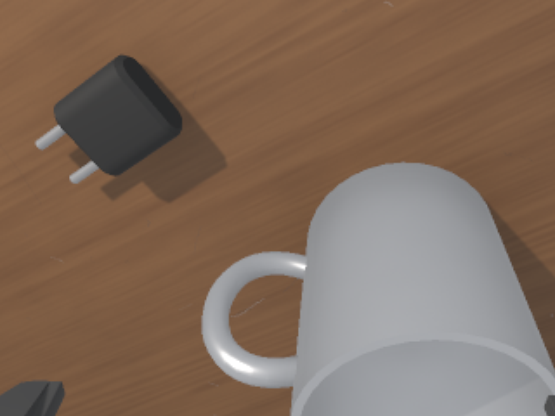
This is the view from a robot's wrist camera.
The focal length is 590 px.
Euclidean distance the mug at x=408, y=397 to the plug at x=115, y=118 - 165 mm
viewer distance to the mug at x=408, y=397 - 245 mm
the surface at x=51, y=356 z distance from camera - 330 mm
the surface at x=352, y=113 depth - 242 mm
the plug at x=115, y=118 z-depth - 233 mm
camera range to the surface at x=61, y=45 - 241 mm
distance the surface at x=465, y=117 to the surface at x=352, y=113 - 46 mm
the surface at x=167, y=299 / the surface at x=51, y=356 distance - 83 mm
